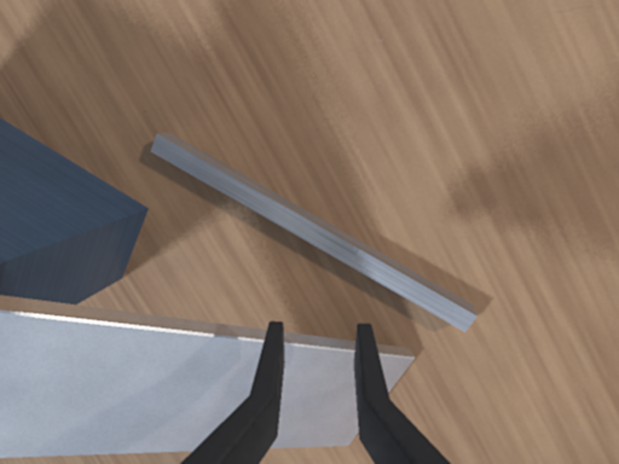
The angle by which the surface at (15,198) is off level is 90 degrees.
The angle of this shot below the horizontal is 69 degrees.
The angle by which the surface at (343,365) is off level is 38 degrees.
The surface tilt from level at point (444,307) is 1 degree.
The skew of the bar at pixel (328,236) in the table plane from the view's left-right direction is 27 degrees.
